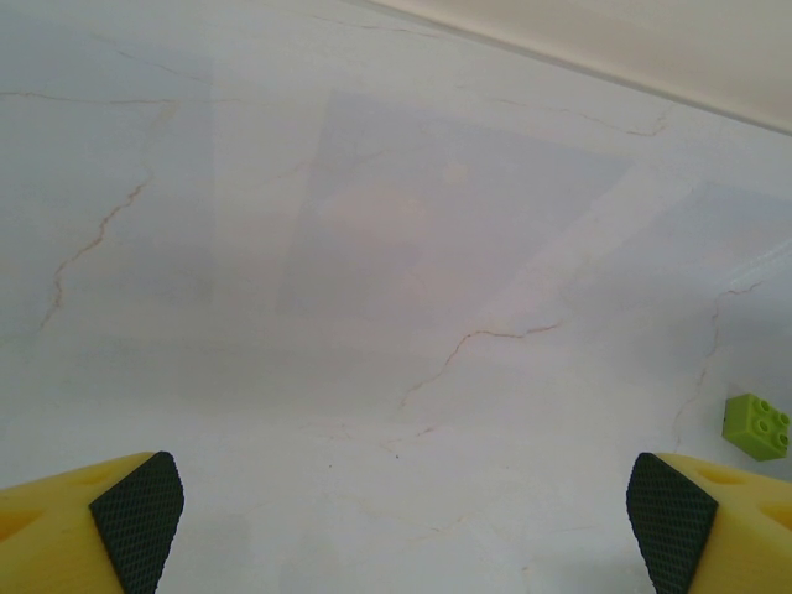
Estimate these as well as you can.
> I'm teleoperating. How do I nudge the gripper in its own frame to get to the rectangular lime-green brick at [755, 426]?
Right 23.1 cm, down 14.1 cm, forward 17.9 cm
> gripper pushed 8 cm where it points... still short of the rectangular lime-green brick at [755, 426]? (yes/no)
Yes
